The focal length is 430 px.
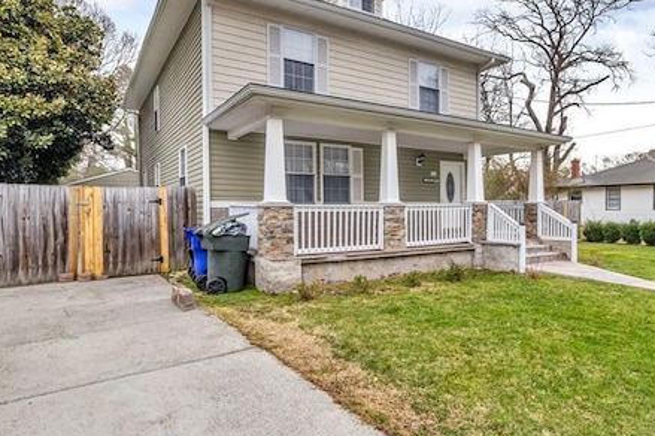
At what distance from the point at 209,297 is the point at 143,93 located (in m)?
11.5

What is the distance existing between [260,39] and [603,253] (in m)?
11.8

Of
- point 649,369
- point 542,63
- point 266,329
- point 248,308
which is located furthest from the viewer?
point 542,63

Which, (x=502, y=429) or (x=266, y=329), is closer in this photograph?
(x=502, y=429)

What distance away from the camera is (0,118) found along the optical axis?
35.4ft

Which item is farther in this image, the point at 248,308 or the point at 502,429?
the point at 248,308

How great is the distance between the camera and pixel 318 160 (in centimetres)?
999

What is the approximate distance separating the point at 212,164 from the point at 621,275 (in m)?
8.76

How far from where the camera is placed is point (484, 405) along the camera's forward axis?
3163 millimetres

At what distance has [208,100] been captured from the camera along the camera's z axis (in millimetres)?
8657

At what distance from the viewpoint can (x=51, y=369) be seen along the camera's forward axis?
4.26 meters

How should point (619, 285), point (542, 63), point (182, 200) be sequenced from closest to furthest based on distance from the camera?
point (619, 285) → point (182, 200) → point (542, 63)

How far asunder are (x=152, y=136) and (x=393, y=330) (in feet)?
41.2

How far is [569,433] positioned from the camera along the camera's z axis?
2.78m

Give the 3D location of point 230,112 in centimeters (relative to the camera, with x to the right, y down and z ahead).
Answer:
(-164, -184, 754)

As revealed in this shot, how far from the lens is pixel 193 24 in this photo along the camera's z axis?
9401mm

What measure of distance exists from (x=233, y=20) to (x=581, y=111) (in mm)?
19446

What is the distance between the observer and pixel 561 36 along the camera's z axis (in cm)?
1972

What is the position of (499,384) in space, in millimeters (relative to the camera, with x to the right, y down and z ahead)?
(1407, 1345, 3486)

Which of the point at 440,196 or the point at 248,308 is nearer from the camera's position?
the point at 248,308

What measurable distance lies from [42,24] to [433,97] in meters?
11.0

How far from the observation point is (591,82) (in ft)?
65.5

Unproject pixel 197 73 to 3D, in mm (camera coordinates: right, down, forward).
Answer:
(-2694, -3060, 9201)
